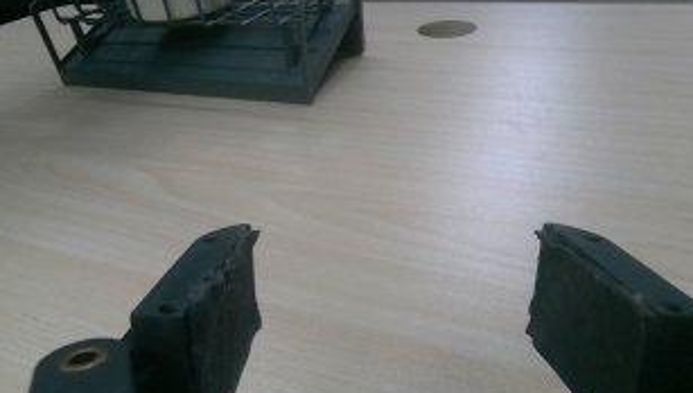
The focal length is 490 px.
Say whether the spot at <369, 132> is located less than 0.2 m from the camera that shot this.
No.
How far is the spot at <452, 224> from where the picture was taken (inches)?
8.7 in.
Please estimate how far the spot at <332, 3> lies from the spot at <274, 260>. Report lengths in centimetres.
23.8 cm.
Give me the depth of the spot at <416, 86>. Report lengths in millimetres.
352 mm.
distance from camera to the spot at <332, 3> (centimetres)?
37.4 cm.
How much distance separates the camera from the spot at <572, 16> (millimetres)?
454 mm.
